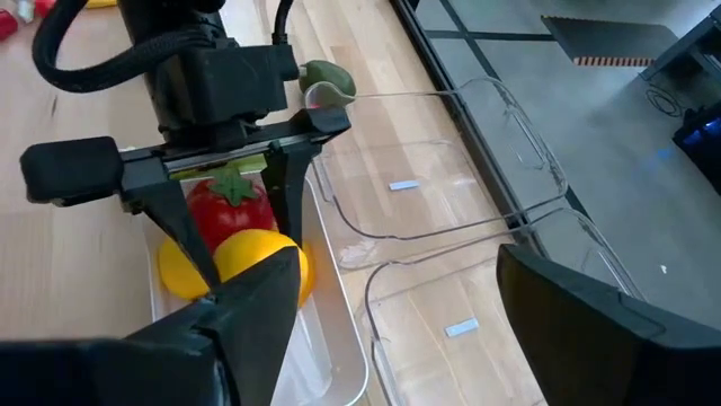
TCP advance needed to reach the red tomato	15.3 cm
the red tomato lateral offset from jaws	Left: 10.6 cm
